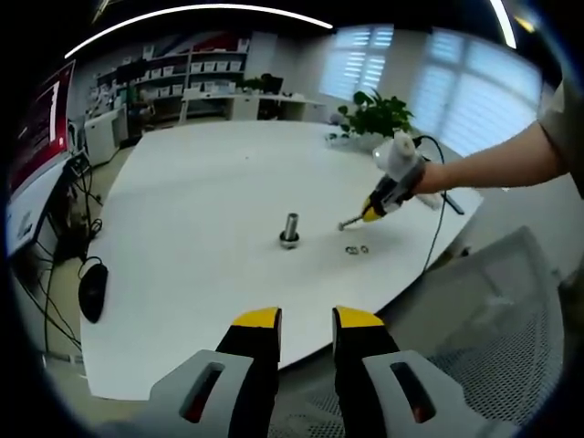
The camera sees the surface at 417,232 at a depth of 0.49 m.
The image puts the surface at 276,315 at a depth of 0.09 m.
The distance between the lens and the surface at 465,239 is 1.46 m.
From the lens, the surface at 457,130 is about 1.65 m away.
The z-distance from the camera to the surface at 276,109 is 3.56 m.
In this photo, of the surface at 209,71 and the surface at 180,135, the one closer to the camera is the surface at 180,135.
